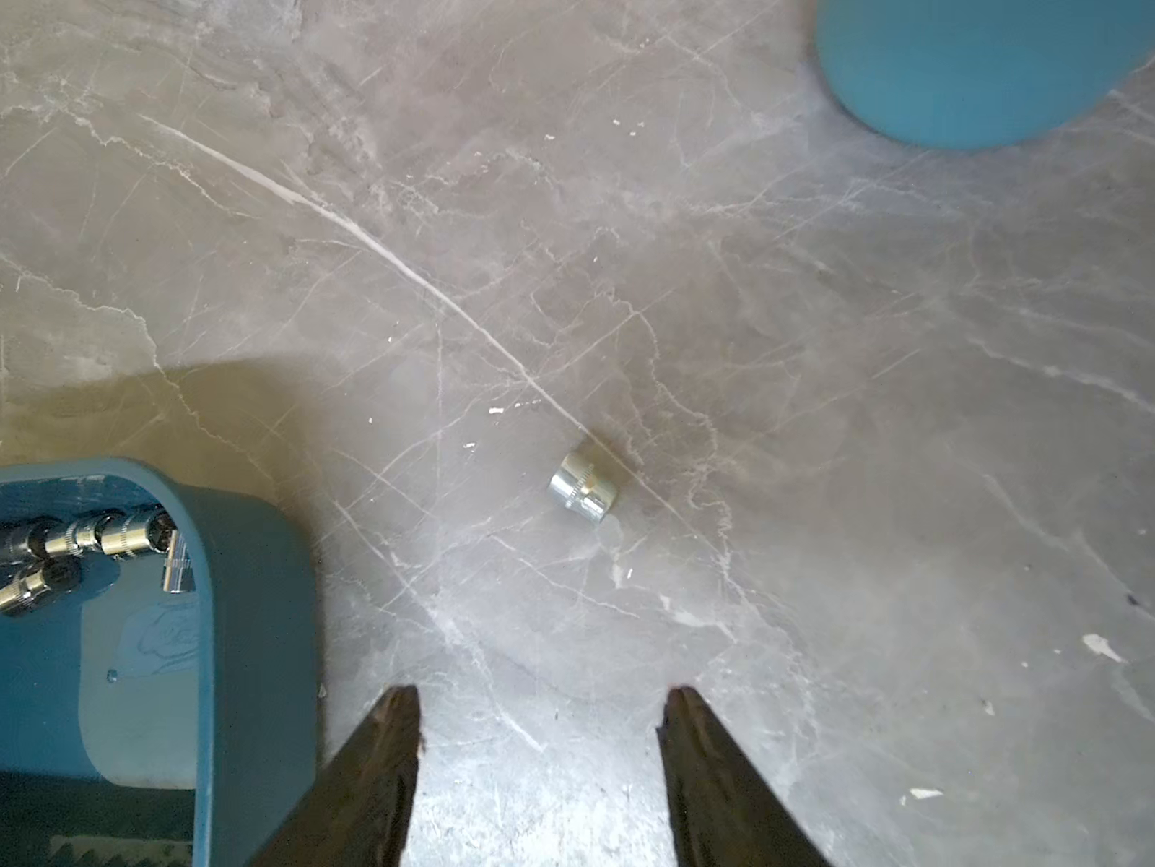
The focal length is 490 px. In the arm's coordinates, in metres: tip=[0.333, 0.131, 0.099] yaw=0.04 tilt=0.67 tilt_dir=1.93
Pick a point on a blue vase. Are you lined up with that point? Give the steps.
Blue vase: at (952, 74)
Where the gripper would land, going straight down: (585, 622)
Error right in the picture ≈ 0.120 m
Error up in the picture ≈ 0.162 m
Picture right, in the arm's axes = (cos(yaw), sin(yaw)) = (cos(0.04), sin(0.04)) = (0.999, 0.040)
Picture up, in the arm's axes = (-sin(yaw), cos(yaw)) = (-0.040, 0.999)
Move = error right × picture right + error up × picture up = 0.120 × (0.999, 0.040) + 0.162 × (-0.040, 0.999) = (0.113, 0.167) m
Target = tip + move = (0.333, 0.131) + (0.113, 0.167) = (0.446, 0.298) m
Length of the move = √(0.113² + 0.167²) = 0.202 m
Lined up (within 0.02 m)? 0.202 ≥ 0.02, so no
